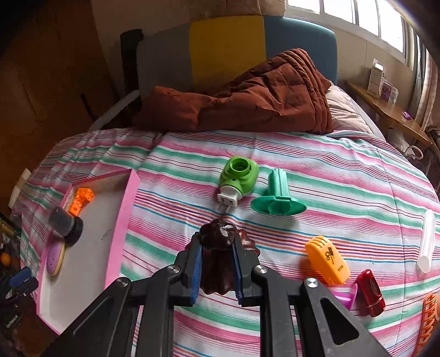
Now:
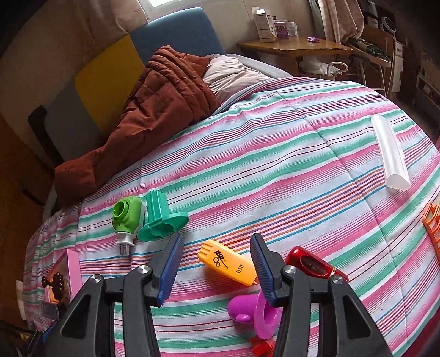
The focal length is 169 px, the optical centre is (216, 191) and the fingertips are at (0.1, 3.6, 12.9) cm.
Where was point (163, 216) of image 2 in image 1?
[289, 196]
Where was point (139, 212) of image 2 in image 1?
[255, 180]
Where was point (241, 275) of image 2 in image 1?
[339, 273]
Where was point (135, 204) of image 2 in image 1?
[256, 171]
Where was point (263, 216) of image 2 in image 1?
[352, 238]
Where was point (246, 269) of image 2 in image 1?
[343, 270]
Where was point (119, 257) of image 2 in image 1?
[208, 210]
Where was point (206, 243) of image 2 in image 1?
[322, 238]
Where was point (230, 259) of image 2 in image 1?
[337, 258]
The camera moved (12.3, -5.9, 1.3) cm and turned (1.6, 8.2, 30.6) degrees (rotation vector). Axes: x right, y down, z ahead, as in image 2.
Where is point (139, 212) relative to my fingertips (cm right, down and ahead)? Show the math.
Match in image 1: (255, 180)
Lens distortion: too large to triangulate
Depth by eye ≈ 23.1 cm
Right of the camera ≈ -11.4 cm
Down from the camera ≈ 3.1 cm
Offset = (right, down, depth) - fingertips = (-11.4, 3.1, 23.1) - (0.1, 3.6, 12.9) = (-11.5, -0.5, 10.2) cm
Would closing now pinch that exact spot? no
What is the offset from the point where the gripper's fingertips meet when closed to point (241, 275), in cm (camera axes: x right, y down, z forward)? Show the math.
Match in image 1: (339, 273)
Lens distortion: too large to triangulate
Depth by eye ≈ 14.0 cm
Right of the camera ≈ 2.3 cm
Down from the camera ≈ 7.6 cm
Offset = (right, down, depth) - fingertips = (2.3, 7.6, 14.0) - (0.1, 3.6, 12.9) = (2.2, 4.0, 1.1) cm
Would closing now pinch that exact spot? no
